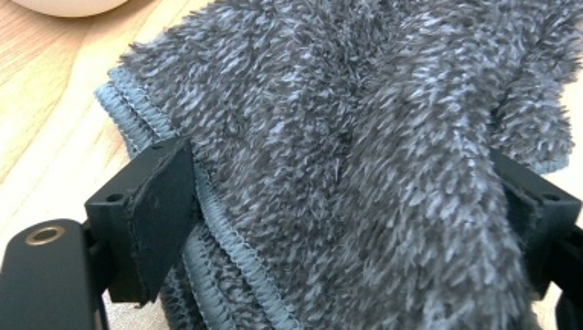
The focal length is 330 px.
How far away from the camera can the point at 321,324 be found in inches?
2.96

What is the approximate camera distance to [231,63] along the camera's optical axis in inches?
3.83

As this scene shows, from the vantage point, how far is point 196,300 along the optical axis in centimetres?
8.0

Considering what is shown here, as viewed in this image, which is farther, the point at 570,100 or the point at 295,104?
the point at 570,100

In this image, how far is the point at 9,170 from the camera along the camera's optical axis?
0.347ft

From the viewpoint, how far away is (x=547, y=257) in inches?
2.51

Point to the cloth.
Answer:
[367,150]

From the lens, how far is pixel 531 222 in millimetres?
63

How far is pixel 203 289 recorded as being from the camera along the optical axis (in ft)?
0.264

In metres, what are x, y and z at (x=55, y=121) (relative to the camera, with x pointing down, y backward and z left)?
(-0.015, -0.114, 0.081)

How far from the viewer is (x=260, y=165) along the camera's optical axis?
0.297 feet

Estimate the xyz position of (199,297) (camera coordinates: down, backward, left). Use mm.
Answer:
(32, -80, 22)

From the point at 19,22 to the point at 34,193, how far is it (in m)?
0.080

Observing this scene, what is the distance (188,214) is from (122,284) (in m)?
0.025

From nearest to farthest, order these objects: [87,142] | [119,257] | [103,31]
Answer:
1. [119,257]
2. [87,142]
3. [103,31]

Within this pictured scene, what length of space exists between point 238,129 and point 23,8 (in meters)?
0.119

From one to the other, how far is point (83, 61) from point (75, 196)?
0.183ft

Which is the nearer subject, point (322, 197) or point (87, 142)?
point (322, 197)
